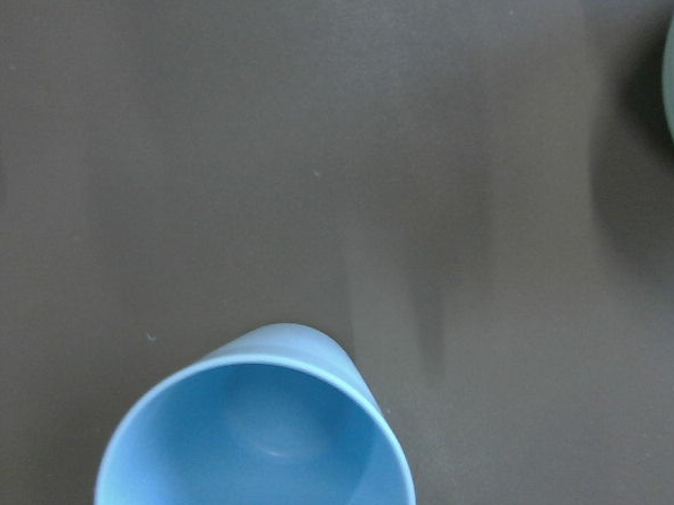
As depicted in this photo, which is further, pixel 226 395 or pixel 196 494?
pixel 226 395

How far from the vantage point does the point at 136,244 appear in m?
0.204

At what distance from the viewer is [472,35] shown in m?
0.197

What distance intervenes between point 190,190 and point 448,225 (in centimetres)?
10.1

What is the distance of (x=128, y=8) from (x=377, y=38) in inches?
3.75

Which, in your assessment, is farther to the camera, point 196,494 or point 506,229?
point 506,229

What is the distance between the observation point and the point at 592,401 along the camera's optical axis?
208 millimetres

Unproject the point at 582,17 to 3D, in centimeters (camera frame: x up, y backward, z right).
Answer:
(8.9, -19.6, 9.3)

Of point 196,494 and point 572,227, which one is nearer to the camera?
point 196,494

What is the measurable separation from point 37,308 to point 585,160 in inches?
8.70

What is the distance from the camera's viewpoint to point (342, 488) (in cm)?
18.5

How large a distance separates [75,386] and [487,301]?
16.7 centimetres

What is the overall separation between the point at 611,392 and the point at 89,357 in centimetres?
20.7

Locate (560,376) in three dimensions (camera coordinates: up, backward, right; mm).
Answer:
(-49, -207, 88)

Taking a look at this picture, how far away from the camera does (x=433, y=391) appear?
0.682 feet

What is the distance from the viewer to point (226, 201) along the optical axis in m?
0.203

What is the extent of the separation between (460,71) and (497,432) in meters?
0.142

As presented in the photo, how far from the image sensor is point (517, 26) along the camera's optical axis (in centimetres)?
19.7

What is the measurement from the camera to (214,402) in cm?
20.1

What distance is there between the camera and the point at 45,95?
20.0 centimetres

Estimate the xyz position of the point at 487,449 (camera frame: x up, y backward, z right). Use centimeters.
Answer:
(-7.8, -20.9, 6.0)
